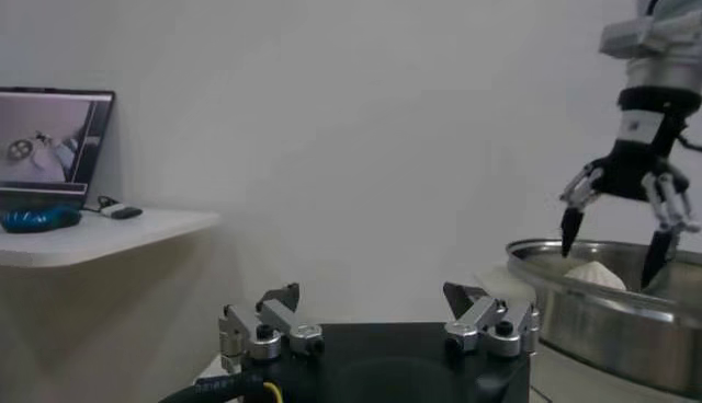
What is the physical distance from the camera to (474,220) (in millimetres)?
682

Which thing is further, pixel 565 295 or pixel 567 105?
pixel 567 105

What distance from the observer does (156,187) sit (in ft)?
2.402

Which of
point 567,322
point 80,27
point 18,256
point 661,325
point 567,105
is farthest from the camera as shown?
point 80,27

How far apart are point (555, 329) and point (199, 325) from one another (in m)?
0.677

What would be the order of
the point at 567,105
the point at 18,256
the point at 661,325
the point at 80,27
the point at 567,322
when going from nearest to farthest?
the point at 661,325, the point at 567,322, the point at 18,256, the point at 567,105, the point at 80,27

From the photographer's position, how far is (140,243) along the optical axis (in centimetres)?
47.3

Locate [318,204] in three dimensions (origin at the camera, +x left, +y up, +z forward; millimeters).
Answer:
(63, 6, 706)

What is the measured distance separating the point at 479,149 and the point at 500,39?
0.644 feet

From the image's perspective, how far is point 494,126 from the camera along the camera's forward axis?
659 millimetres

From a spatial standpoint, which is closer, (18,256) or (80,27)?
(18,256)

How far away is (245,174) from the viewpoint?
71.3 cm

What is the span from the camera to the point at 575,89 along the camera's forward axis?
0.639 metres

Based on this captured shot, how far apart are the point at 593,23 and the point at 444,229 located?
44.3cm

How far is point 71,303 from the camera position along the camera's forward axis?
0.767 metres

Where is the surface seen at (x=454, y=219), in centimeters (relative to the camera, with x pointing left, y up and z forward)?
(-19.6, -2.3, 68.5)

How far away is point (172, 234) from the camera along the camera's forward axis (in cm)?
54.2

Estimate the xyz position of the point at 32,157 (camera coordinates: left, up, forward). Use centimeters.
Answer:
(60.7, 9.6, 68.3)

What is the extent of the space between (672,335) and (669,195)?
14.3cm

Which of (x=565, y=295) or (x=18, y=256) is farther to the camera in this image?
(x=18, y=256)

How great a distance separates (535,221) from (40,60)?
1.032 meters

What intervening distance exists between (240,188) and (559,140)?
606mm

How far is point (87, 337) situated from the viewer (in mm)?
774
